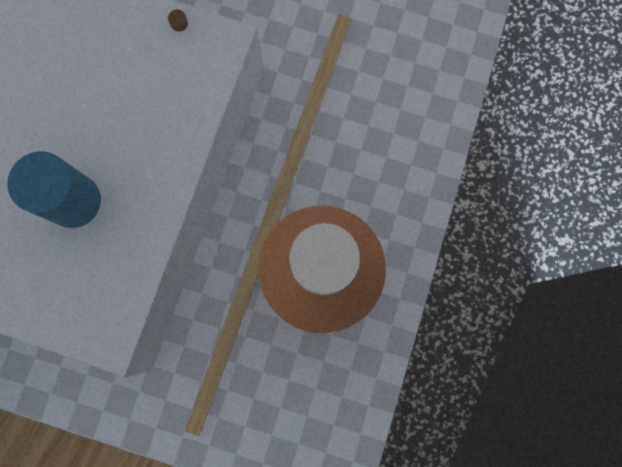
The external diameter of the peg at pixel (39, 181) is 0.031 metres.
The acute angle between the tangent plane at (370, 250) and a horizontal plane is 57°.
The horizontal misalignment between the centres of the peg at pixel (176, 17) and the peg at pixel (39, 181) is 0.122 metres.
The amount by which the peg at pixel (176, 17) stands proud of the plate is 0.007 metres.
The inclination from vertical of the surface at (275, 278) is 33°.
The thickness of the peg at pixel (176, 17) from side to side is 0.011 metres.
